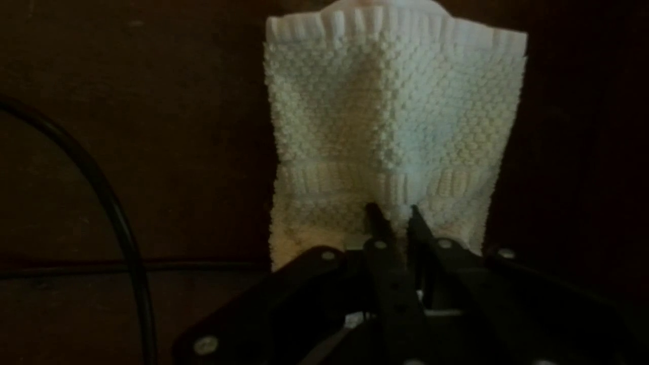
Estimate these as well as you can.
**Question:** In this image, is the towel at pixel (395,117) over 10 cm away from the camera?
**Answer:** yes

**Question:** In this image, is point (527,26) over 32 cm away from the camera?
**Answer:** no

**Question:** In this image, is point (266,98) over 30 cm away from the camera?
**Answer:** no

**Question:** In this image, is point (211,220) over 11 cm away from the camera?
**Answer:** yes

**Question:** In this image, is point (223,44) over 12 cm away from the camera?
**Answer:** yes

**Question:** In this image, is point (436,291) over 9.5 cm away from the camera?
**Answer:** yes

